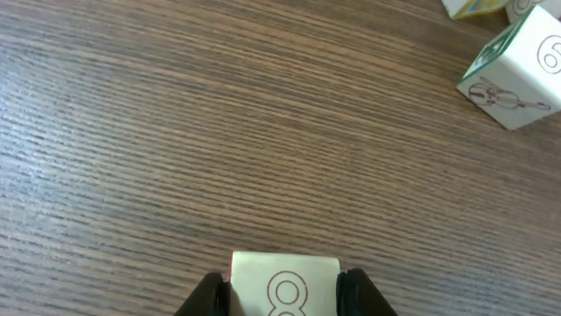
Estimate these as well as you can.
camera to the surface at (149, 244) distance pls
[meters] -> Around 0.121 m.
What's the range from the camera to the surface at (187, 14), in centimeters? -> Close to 14.7 cm.
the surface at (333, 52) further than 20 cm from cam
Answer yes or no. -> No.
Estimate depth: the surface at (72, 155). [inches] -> Somewhere near 4.9 in.
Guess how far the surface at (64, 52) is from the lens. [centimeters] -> Somewhere near 13.5 cm.
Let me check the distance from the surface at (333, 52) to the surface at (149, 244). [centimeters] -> Estimated: 10.4 cm.
